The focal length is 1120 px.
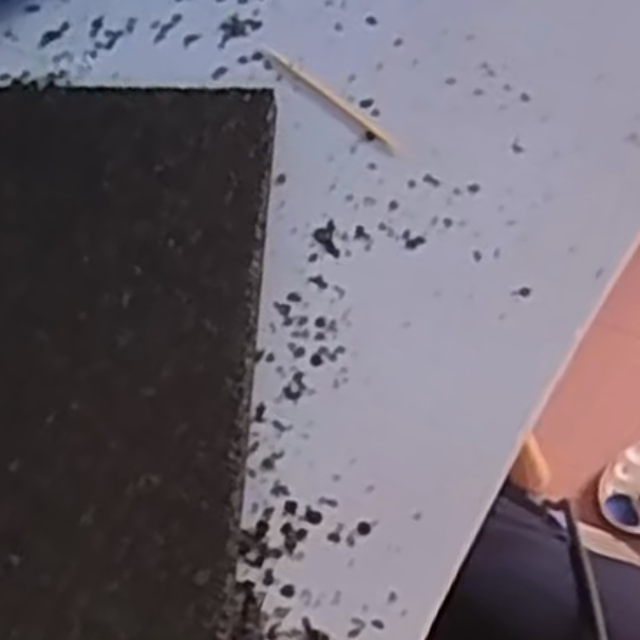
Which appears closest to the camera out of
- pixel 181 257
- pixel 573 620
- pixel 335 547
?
pixel 335 547

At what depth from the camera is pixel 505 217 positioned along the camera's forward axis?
0.328m

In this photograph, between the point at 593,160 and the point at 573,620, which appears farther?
the point at 573,620

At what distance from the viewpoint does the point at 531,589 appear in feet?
1.527

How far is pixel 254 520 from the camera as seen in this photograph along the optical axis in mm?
284

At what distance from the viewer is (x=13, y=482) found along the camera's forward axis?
28.0 cm

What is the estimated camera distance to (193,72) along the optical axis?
0.359m

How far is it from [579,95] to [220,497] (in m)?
0.172

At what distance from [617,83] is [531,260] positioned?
0.074 m

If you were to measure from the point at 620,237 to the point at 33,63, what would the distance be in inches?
7.65

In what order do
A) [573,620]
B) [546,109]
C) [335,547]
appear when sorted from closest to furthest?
[335,547] → [546,109] → [573,620]

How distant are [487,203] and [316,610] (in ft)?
0.422

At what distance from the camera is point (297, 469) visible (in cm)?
29.1

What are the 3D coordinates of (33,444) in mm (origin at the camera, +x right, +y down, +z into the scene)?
(-71, 31, 284)

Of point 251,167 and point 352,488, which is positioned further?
point 251,167

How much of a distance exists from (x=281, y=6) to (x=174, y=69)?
0.045m

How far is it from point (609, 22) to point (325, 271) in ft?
0.438

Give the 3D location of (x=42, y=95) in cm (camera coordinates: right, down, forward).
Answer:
(-8.6, -7.0, 34.4)

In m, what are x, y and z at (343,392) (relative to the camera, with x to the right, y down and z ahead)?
(0.006, 0.019, 0.301)

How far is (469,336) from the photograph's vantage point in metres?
0.308

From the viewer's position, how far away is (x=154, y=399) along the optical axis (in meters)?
0.289

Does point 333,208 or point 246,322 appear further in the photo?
point 333,208

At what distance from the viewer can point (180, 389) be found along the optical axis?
0.289m
